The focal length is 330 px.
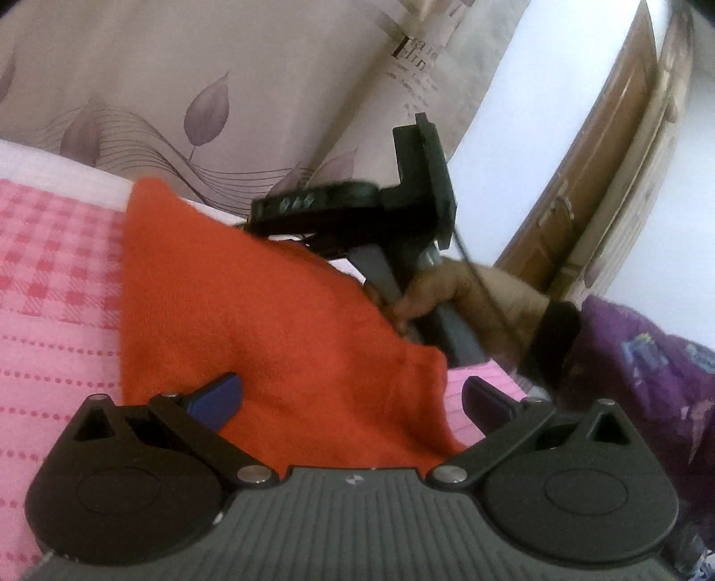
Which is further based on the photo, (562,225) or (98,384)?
(562,225)

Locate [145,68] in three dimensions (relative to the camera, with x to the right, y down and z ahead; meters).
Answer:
(-0.229, -0.249, 0.241)

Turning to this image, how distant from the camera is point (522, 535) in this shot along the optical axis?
0.04m

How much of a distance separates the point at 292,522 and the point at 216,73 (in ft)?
1.36

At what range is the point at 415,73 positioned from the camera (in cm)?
35.9

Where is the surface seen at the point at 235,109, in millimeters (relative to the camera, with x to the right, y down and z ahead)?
(-145, -228, 339)

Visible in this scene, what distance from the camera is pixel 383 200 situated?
0.684ft

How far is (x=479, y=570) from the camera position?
0.03 metres

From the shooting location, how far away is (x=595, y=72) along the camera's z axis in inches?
24.69

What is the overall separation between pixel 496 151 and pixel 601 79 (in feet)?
1.94

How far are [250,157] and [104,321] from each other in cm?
31.4

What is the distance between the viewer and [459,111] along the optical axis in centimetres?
49.3

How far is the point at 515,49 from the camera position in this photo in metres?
0.48

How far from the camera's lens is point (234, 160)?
0.38 m

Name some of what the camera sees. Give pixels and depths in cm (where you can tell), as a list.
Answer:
- orange garment [277,322]
- leaf-patterned curtain [179,90]: 28.3 cm
- purple sleeve [644,358]
- pink checked cloth [58,286]

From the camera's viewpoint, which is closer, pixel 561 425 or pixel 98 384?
pixel 561 425

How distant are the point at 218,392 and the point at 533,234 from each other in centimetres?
104.8

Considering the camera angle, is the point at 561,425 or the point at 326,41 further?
the point at 326,41
